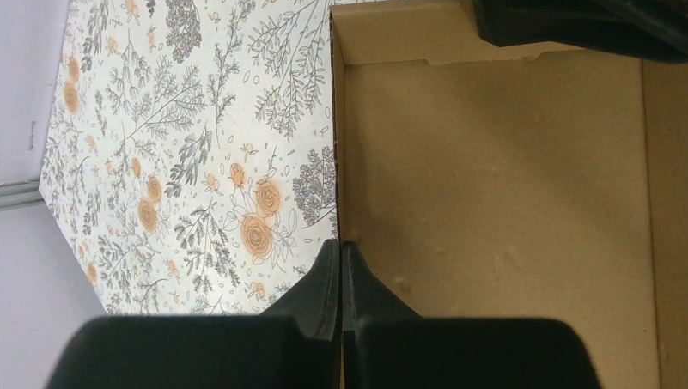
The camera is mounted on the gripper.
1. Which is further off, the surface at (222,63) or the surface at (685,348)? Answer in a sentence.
It's the surface at (222,63).
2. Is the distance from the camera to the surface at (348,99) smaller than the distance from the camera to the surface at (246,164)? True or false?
true
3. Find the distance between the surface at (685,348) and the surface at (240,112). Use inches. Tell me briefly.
Around 12.0 in.
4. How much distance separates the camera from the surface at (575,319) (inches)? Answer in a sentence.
I'd say 6.2 in.
